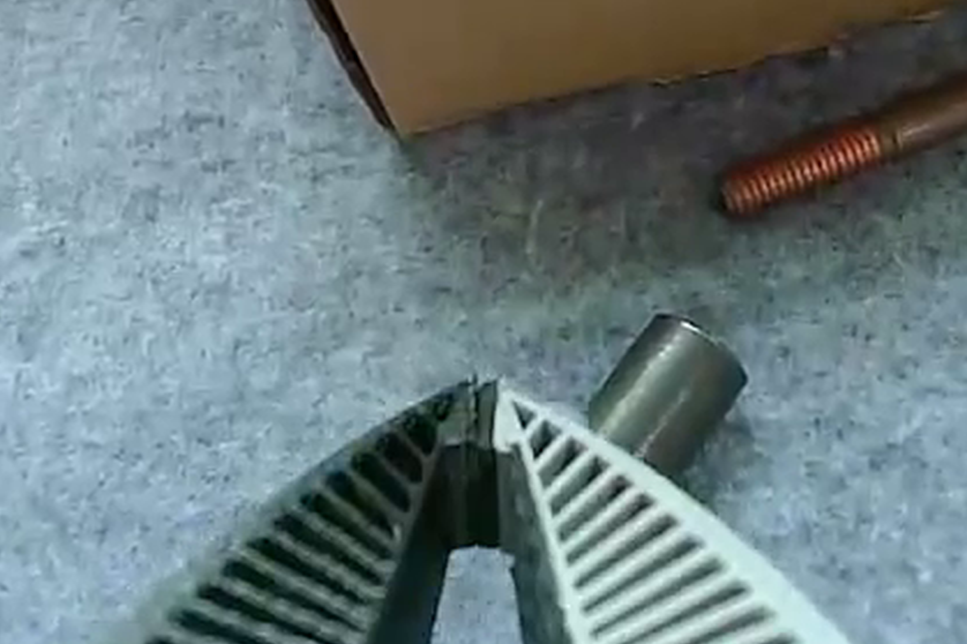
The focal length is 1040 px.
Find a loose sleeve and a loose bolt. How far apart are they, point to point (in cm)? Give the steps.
Loose sleeve: pixel (670, 388), depth ≈ 15.3 cm
Loose bolt: pixel (938, 116), depth ≈ 17.2 cm
Difference across the image ≈ 6.3 cm
Depth difference = 17.2 − 15.3 = 1.9 cm
Distance = √(difference across the image² + depth difference²) = √(6.3² + 1.9²) = 6.6 cm
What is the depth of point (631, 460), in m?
0.111
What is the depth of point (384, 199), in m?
0.191
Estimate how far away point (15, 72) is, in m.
0.218
